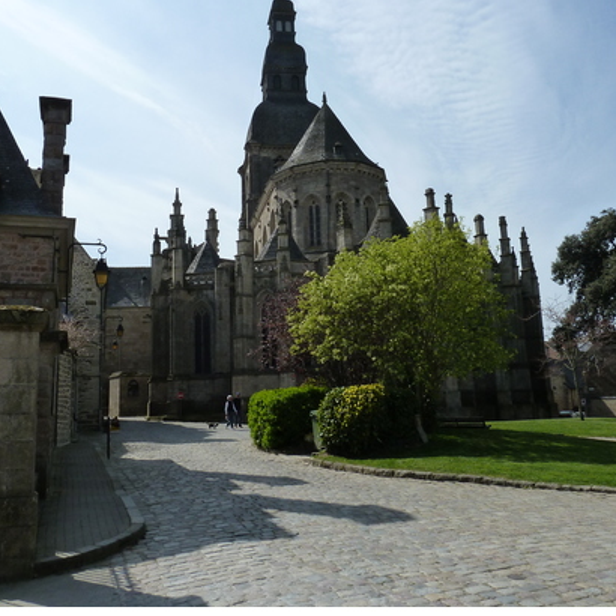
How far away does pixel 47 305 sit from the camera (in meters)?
12.1

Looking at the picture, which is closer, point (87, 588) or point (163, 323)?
point (87, 588)

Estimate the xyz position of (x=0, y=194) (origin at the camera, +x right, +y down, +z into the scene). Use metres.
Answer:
(-6.13, -2.26, 12.57)

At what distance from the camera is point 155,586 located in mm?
5832

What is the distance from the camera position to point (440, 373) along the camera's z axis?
64.2ft

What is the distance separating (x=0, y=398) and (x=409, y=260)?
14.5 meters

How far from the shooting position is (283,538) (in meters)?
7.67

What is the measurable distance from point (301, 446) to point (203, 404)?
73.4ft

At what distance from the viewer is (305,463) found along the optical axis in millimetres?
16389

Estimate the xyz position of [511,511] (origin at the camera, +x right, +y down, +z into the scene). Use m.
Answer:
(2.82, 2.81, 9.37)

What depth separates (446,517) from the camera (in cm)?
894

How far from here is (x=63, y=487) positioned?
1220cm

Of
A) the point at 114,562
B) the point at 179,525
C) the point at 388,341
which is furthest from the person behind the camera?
the point at 388,341

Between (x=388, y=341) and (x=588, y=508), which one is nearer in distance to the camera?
(x=588, y=508)

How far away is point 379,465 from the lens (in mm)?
14981

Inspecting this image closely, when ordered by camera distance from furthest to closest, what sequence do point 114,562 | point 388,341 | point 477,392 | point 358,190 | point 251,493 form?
point 358,190 → point 477,392 → point 388,341 → point 251,493 → point 114,562

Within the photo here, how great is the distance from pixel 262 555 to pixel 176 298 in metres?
35.7

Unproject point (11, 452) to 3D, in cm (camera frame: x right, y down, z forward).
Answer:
(-299, 146, 651)

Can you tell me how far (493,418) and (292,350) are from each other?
1953cm

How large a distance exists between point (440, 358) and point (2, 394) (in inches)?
561

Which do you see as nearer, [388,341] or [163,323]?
[388,341]

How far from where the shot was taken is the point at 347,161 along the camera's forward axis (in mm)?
46250

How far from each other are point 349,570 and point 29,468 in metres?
3.34
